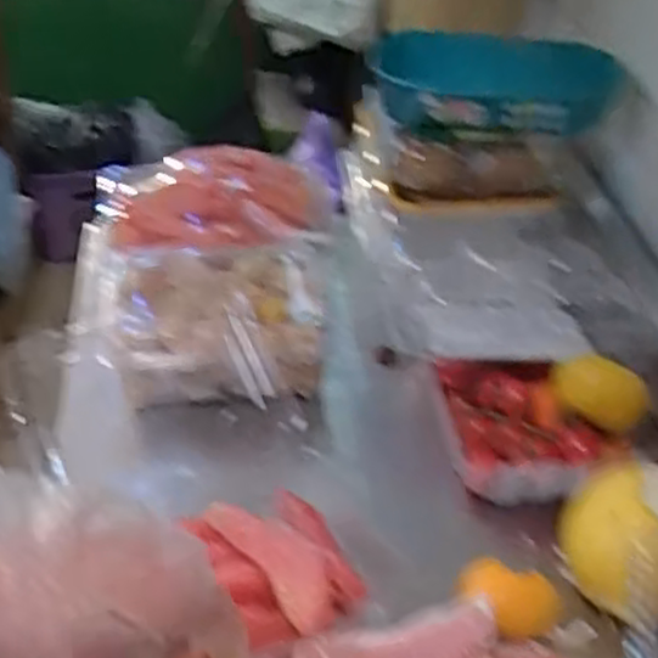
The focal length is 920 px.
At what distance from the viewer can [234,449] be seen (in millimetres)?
714

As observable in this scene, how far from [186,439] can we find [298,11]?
1189mm

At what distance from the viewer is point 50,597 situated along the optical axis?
1.052 ft

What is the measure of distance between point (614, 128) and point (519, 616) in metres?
0.412

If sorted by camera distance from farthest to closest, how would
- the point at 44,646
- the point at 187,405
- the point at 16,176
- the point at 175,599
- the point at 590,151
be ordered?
the point at 16,176
the point at 590,151
the point at 187,405
the point at 175,599
the point at 44,646

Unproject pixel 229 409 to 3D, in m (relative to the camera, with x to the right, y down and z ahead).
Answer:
(-0.075, 0.061, 0.695)

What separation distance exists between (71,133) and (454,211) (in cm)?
156.5

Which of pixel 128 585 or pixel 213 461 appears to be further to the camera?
pixel 213 461

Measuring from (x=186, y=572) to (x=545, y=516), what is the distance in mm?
338

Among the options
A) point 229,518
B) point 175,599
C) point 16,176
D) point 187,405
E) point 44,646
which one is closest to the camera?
point 44,646

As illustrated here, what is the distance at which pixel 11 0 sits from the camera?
1967 mm

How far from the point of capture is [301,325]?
67.0cm

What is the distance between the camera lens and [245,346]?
2.160ft

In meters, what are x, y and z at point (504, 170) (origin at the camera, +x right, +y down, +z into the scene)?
(0.137, -0.124, 0.722)

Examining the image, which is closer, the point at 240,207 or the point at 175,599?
the point at 175,599

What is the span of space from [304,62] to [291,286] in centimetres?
152.6

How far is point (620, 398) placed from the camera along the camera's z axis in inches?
23.54

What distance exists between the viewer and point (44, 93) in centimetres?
222.1

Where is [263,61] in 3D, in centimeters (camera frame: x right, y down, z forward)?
(-15.5, -63.0, 216.5)

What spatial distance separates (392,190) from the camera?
737 mm

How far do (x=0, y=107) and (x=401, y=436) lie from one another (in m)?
1.384

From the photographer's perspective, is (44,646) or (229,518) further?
(229,518)

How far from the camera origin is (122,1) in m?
2.107
